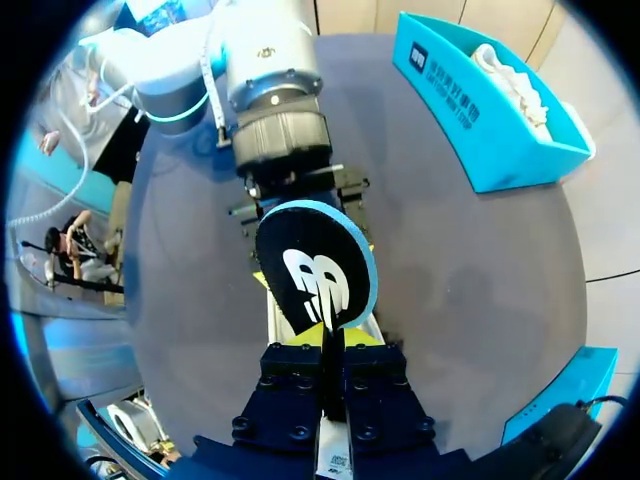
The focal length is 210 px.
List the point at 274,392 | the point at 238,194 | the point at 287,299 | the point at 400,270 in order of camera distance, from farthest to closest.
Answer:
the point at 238,194, the point at 400,270, the point at 287,299, the point at 274,392

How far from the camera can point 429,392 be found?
203mm

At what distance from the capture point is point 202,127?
1.014 ft

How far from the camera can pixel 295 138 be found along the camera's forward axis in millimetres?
104

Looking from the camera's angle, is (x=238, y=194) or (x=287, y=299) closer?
(x=287, y=299)

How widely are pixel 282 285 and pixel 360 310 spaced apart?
4.8cm

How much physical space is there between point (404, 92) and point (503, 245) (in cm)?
31.7

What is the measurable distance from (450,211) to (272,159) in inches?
9.43

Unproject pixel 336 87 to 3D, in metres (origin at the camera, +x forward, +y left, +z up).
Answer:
(0.310, -0.004, 0.293)

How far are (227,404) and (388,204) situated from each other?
0.358m

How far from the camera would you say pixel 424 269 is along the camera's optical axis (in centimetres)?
23.7

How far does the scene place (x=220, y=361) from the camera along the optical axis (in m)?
0.222

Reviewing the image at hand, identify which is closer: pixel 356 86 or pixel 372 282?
pixel 372 282

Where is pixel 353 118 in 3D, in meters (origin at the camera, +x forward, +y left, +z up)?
(0.289, -0.030, 0.201)

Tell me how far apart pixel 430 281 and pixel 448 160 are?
185mm

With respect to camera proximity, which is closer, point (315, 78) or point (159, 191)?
point (315, 78)

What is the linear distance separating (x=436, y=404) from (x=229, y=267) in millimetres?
333

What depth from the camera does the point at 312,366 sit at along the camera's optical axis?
7.5 cm

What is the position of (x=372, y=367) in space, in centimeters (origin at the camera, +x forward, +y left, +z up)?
(7.4, -1.5, -4.9)

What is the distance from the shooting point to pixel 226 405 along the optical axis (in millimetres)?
207

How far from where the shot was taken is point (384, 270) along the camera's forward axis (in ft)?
0.787

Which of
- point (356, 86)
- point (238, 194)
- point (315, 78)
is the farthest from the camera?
point (356, 86)

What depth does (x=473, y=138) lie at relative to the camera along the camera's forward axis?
21.9 centimetres
